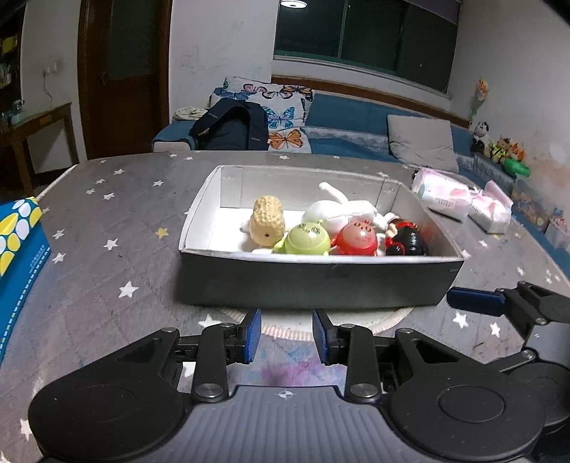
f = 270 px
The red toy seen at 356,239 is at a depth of 11.3 inches.
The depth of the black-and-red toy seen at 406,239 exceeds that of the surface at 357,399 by 9.0 inches.
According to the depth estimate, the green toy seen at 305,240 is 10.8 inches from the camera.
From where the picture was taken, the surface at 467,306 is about 6.9 inches away.
